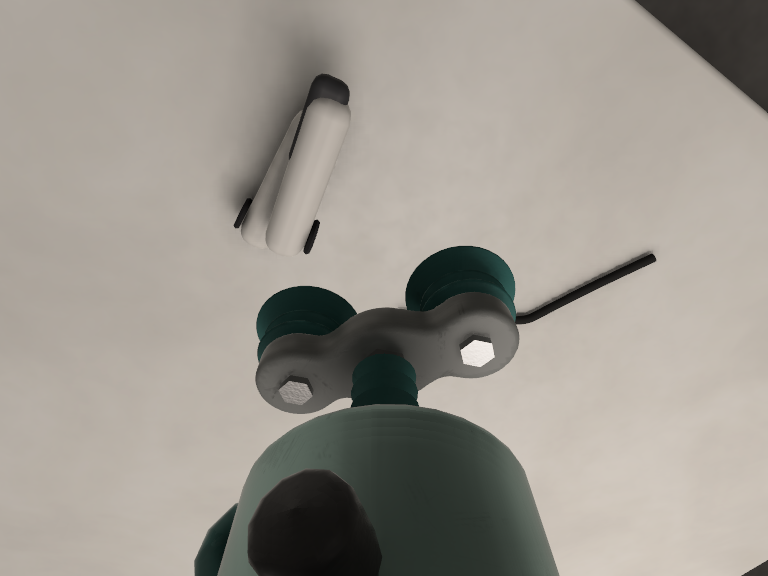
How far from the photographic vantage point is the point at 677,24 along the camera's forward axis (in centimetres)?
109.9

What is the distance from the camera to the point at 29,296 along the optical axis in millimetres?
543

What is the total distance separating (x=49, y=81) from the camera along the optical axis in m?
0.426

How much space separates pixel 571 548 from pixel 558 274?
2.313 feet

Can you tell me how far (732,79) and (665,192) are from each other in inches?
38.90

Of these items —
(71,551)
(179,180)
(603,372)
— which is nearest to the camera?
(179,180)

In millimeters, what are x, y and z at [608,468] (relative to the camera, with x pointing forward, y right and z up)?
(804, 416, -334)

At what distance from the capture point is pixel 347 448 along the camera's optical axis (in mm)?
61

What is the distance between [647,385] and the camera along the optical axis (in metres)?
0.700

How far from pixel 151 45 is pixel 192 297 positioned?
28.5 centimetres

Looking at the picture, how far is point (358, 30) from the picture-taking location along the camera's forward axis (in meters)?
0.422

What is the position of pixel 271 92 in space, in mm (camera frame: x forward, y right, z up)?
(444, -115, 200)

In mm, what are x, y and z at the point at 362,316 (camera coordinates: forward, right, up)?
(111, -6, -7)

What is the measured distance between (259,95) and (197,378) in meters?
0.402

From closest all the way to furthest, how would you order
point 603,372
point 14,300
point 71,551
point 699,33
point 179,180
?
point 179,180, point 14,300, point 603,372, point 71,551, point 699,33

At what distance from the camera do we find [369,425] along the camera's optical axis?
64 mm

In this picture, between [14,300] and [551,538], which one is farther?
[551,538]

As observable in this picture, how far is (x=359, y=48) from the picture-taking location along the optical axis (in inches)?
16.92

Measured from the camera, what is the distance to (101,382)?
24.41 inches

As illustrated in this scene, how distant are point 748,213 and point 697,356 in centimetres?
23.6

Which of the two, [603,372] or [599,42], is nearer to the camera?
[599,42]

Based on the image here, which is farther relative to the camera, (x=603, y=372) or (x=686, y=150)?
(x=603, y=372)

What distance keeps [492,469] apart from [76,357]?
2.271ft
